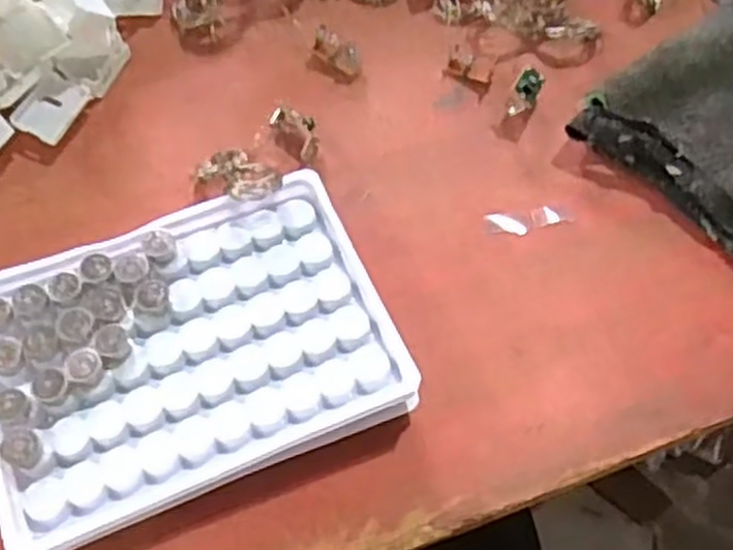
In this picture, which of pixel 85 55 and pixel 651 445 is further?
pixel 85 55

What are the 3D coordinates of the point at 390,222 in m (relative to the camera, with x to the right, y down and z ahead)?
(0.009, -0.019, 0.305)

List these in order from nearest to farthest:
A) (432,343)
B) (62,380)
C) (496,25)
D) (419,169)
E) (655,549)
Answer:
(62,380), (432,343), (419,169), (496,25), (655,549)

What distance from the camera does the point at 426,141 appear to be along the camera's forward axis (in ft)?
1.065

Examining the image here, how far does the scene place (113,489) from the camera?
9.56 inches

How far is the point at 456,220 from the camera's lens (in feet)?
1.005

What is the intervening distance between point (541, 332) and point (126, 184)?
0.163 metres

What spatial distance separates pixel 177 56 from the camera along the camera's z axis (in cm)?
34.2

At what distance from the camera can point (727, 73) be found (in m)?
0.328

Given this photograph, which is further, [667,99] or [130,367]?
[667,99]

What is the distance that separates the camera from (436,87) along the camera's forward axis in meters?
0.337

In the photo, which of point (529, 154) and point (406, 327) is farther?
point (529, 154)

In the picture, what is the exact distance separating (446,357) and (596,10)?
0.577ft

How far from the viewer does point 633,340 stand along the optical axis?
0.284 meters

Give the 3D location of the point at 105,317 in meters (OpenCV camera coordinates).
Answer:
(-0.083, 0.014, 0.263)

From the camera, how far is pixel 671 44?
1.068 ft

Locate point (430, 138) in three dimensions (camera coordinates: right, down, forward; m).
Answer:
(0.025, -0.053, 0.326)

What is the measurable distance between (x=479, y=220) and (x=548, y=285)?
0.116ft

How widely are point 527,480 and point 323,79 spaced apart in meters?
0.179

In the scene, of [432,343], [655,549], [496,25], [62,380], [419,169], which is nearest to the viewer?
[62,380]

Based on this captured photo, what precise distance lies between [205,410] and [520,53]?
0.197 m

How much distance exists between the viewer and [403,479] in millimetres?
260

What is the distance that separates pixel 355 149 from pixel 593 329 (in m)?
0.113
